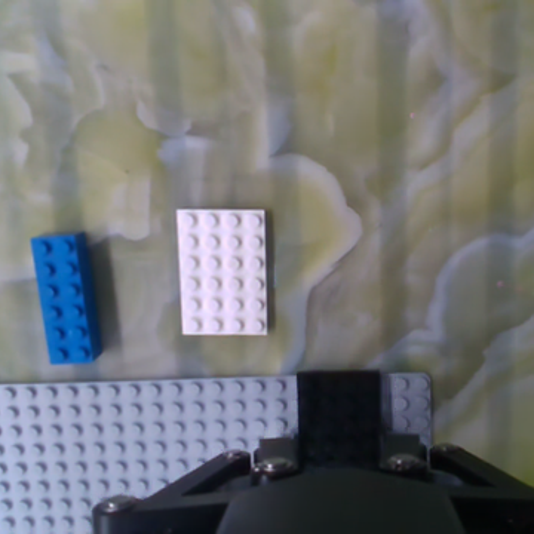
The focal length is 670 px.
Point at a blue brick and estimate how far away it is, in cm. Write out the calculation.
Pixel: (61, 254)
Edge pixels: (57, 235), (78, 363)
Apparent size = √((78 − 57)² + (363 − 235)²) = 130 px
Physical size ≈ 4.7 cm
Depth = focal length × physical size / apparent size = 670 × 4.7 / 130 = 24.2 cm
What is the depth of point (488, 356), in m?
0.258
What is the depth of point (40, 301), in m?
0.243
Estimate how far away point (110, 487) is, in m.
0.267
